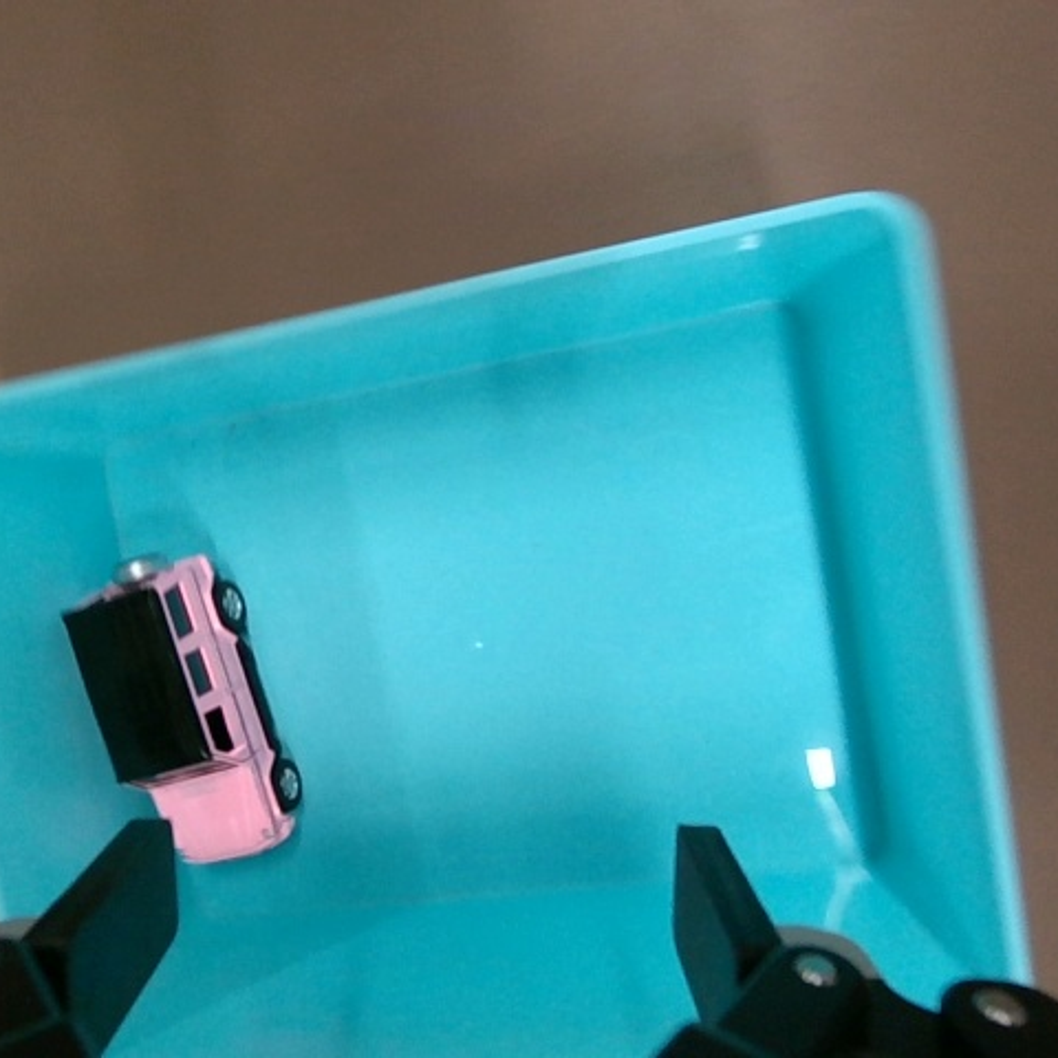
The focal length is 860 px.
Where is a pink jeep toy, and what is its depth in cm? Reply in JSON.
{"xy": [166, 662], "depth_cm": 33.0}
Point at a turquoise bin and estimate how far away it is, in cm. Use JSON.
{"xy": [594, 538], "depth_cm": 34.2}
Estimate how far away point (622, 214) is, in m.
0.330
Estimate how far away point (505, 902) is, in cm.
35.3
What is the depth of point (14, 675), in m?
0.308
